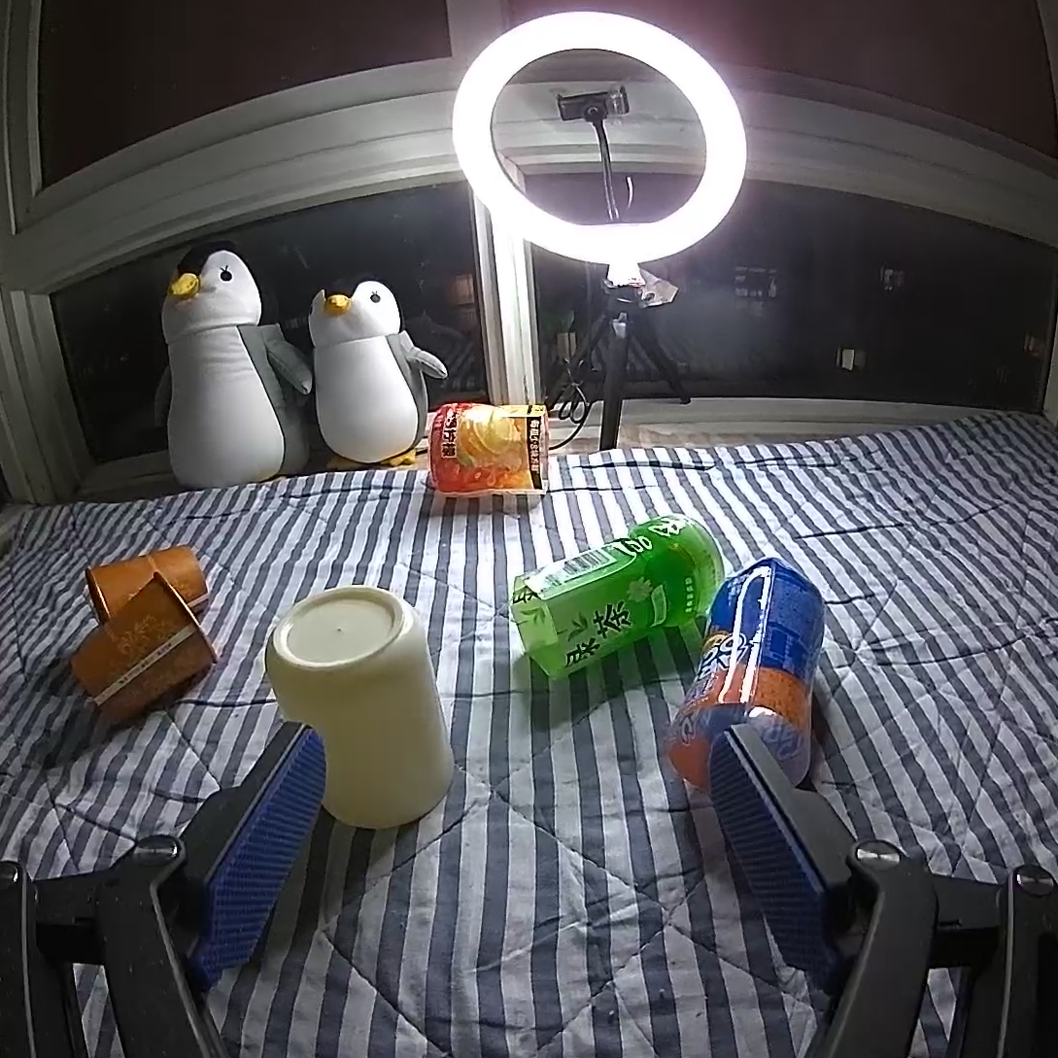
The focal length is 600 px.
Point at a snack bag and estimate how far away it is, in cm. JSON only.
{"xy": [482, 447], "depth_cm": 49.8}
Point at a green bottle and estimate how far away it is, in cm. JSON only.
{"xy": [579, 609], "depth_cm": 31.9}
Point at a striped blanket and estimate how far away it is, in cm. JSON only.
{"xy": [541, 969], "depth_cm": 19.9}
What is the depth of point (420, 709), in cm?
24.9
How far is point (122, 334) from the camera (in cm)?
67.1
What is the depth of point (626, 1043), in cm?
16.8
